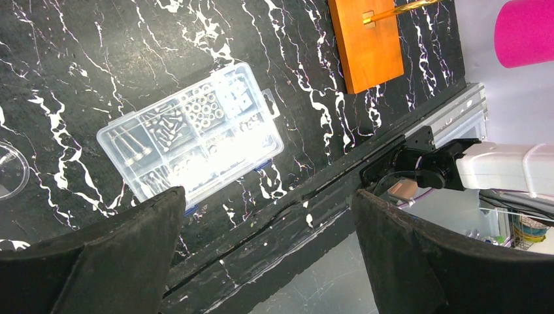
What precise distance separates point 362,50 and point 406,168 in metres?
0.229

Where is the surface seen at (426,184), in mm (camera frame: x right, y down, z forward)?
(267, 42, 484)

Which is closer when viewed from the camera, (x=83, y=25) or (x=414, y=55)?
(x=83, y=25)

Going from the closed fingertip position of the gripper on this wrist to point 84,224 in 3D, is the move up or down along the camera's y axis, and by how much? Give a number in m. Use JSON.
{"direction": "down", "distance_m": 0.064}

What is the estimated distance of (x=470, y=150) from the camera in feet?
1.385

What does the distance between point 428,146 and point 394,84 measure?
0.534 feet

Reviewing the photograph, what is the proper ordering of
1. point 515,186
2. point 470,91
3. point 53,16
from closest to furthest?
1. point 53,16
2. point 515,186
3. point 470,91

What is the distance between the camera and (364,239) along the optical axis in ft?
0.429

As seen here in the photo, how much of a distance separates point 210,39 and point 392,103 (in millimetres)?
360

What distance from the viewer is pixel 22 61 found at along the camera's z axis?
0.992 feet

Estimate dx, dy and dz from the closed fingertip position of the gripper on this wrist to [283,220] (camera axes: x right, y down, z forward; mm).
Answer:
(22, 86, 338)

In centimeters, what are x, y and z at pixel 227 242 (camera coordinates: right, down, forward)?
(-7.0, 13.1, 44.9)

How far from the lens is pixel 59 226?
0.344 meters

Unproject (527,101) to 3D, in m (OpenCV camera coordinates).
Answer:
(0.533, -0.122, 0.582)

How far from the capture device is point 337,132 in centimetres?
50.0

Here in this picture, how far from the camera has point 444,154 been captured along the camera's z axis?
44.6cm

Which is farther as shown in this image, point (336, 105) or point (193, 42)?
point (336, 105)

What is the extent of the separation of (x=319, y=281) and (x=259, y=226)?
183mm

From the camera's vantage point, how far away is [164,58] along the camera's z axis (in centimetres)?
36.1

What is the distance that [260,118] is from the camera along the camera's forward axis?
1.290 ft

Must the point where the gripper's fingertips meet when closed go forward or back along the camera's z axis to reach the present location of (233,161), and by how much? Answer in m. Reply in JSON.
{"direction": "forward", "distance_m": 0.236}

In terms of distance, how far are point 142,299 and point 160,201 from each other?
38 mm

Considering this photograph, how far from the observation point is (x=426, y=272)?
0.259 ft

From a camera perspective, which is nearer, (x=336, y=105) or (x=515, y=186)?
(x=515, y=186)

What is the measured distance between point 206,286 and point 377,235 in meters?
0.402

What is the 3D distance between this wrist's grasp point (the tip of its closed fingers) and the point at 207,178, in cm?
23.9

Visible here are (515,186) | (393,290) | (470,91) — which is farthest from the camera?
(470,91)
